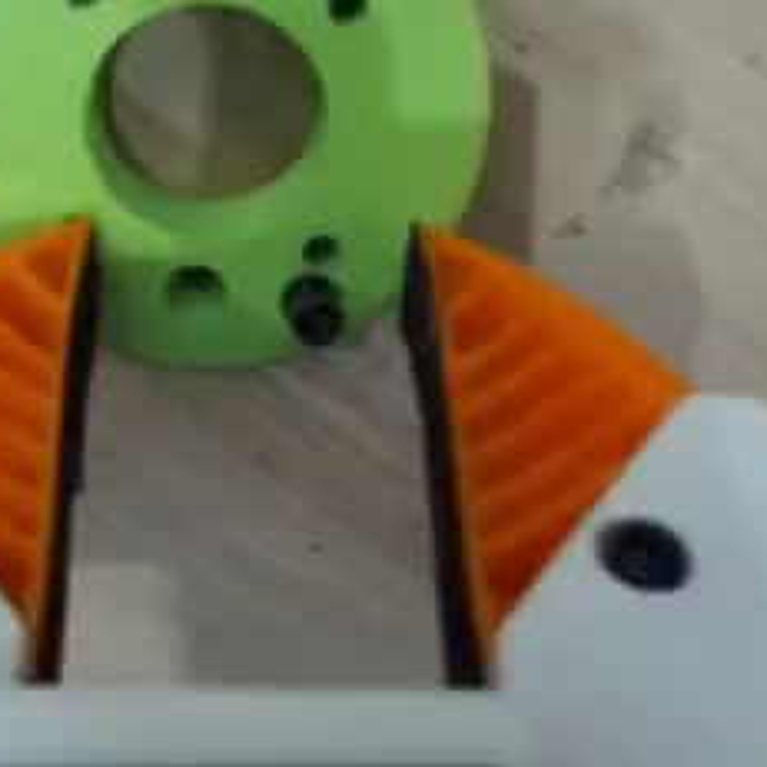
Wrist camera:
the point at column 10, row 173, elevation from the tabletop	1.2 in
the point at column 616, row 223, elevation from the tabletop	0.0 in
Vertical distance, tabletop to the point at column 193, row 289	1.0 in
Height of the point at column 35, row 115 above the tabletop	1.2 in
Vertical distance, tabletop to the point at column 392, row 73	1.1 in
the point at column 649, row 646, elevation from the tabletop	5.3 in
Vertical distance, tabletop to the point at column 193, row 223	1.0 in
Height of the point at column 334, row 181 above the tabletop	1.2 in
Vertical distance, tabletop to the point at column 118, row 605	0.0 in
